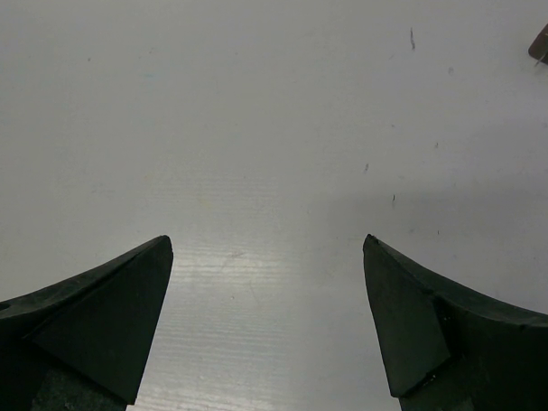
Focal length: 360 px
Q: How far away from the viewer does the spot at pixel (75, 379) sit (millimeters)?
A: 82 millimeters
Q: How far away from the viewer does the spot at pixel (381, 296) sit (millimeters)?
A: 120 millimeters
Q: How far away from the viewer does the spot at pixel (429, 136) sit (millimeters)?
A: 306 millimeters
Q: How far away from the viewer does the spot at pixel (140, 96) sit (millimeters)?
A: 389 millimeters
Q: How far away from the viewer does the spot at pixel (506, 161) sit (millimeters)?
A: 286 millimeters
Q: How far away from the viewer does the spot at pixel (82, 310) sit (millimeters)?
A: 84 millimeters
